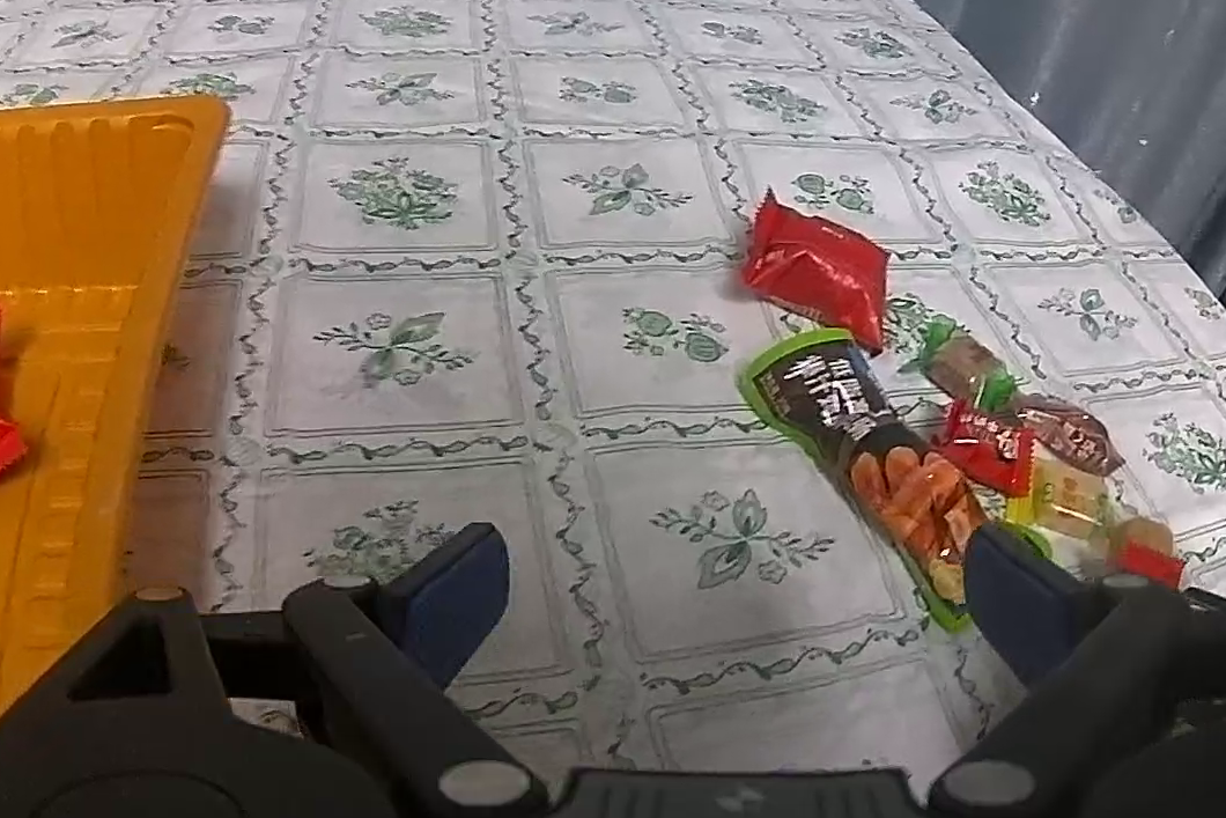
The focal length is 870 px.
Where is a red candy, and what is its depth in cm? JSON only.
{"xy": [988, 449], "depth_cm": 28.9}
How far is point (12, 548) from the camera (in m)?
0.179
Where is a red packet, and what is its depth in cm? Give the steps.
Pixel: (814, 266)
Edges: (753, 234), (884, 303)
Span in pixels = sqrt((884 - 753)^2 + (303 - 234)^2) = 148 px
Actual span ≈ 5.7 cm
Depth = focal length * actual span / span in pixels = 870 * 5.7 / 148 = 33.5 cm
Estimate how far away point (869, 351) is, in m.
0.336
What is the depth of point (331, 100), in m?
0.376
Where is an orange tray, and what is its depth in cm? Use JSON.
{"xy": [63, 213], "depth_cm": 24.1}
